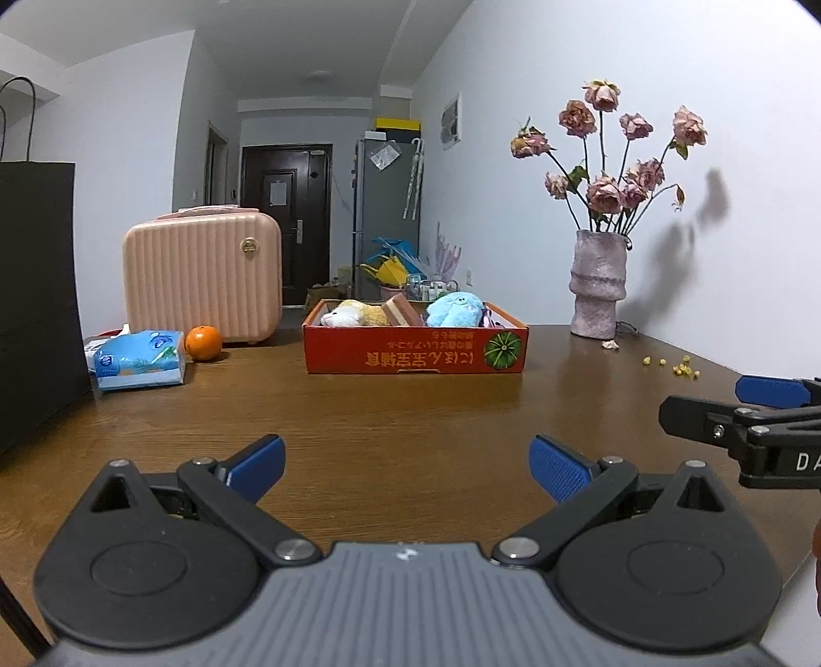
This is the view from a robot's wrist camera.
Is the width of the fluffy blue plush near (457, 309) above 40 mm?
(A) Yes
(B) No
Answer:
A
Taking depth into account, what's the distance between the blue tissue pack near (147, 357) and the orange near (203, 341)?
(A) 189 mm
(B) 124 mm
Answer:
B
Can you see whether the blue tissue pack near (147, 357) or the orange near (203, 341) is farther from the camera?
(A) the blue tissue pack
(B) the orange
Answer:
B
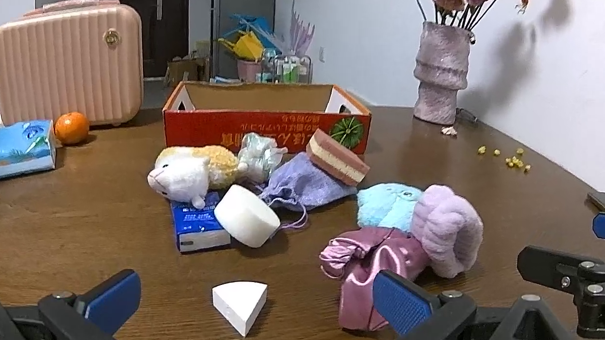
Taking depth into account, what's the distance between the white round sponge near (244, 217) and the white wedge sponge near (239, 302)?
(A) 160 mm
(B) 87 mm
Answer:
B
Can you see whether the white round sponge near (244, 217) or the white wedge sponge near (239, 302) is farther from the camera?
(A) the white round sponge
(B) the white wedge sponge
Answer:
A
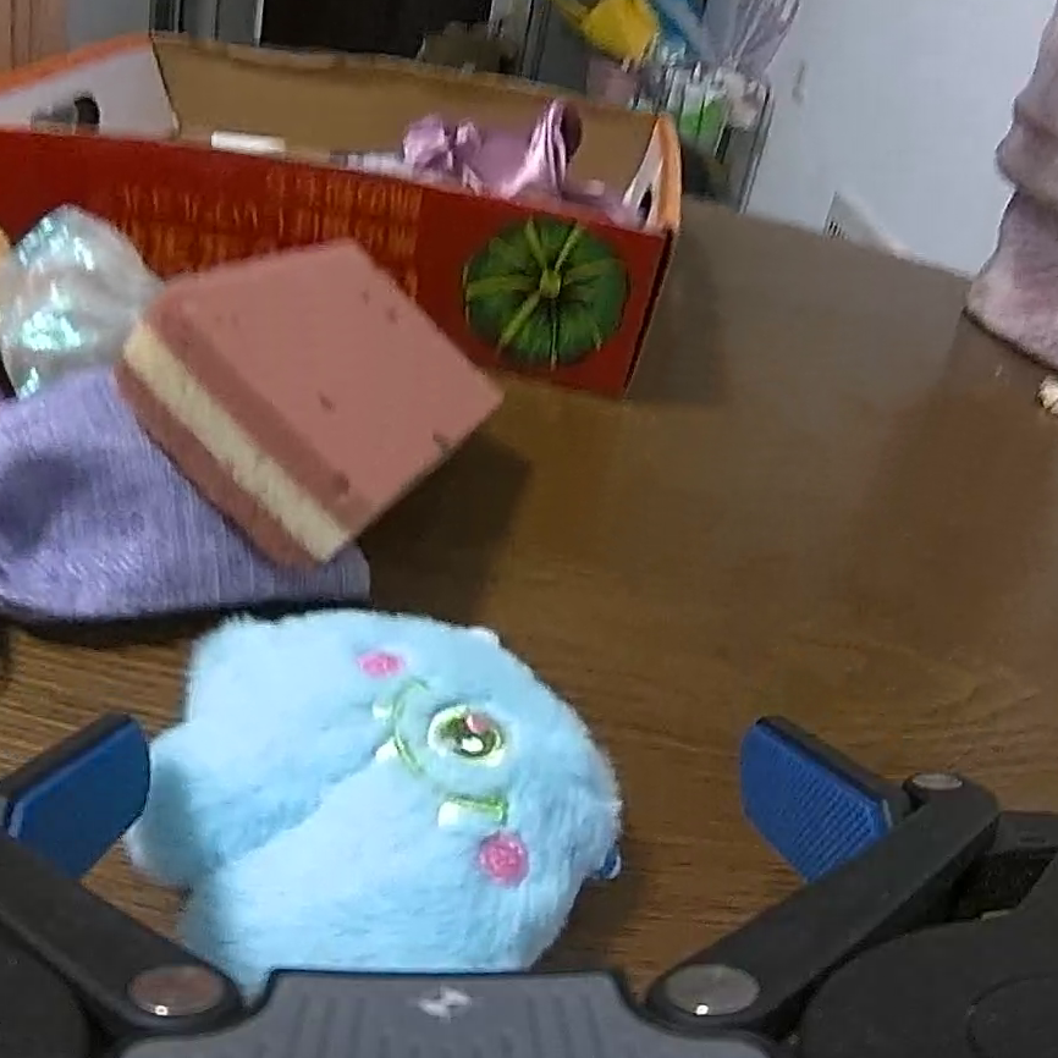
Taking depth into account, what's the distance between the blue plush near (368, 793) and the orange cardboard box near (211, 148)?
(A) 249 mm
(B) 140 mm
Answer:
A
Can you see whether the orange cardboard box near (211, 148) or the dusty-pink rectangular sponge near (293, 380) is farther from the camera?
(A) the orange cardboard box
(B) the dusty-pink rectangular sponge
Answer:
A
